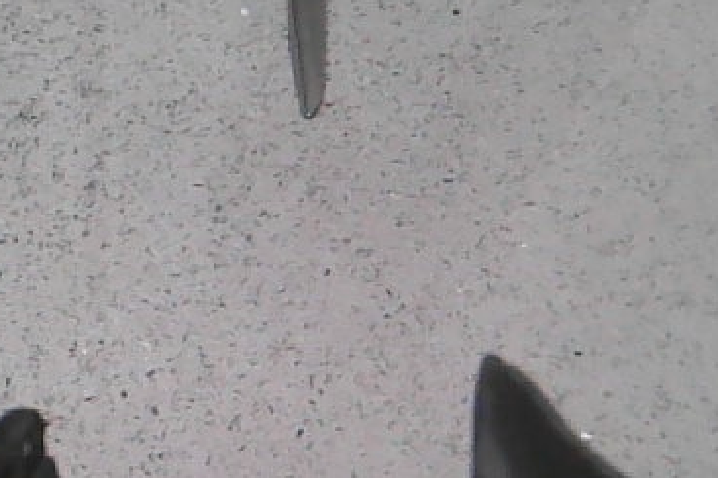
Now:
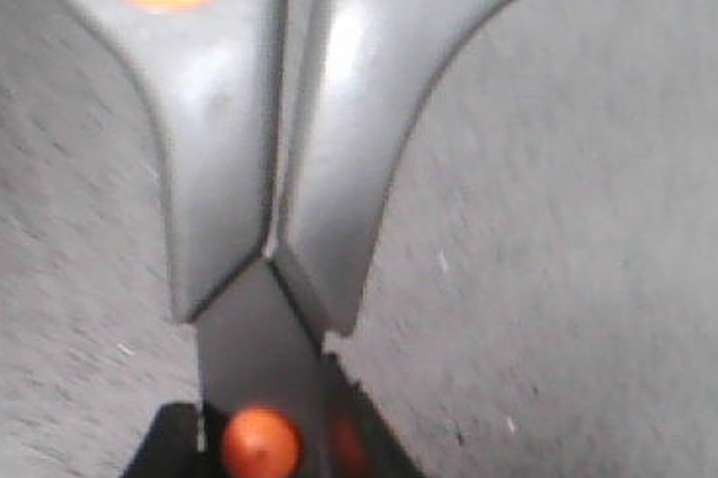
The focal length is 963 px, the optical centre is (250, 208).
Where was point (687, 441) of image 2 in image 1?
out of view
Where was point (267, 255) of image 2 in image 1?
moved
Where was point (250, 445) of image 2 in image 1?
moved
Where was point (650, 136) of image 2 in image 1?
out of view
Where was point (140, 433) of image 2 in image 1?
out of view
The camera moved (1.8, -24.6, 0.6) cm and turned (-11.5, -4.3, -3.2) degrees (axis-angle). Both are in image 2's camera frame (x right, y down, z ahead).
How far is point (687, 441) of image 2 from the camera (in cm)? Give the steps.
Match in image 1: out of view, so can't triangulate
Depth by eye ~ 35.3 cm
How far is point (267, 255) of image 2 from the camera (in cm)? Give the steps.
Match in image 1: it moved, so can't triangulate
Depth by eye ~ 11.3 cm
